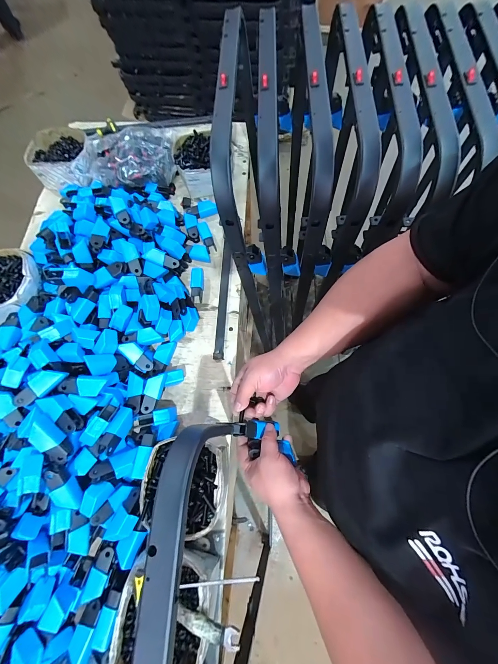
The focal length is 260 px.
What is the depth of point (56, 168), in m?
0.750
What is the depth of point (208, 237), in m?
0.694
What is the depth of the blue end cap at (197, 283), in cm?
65.6
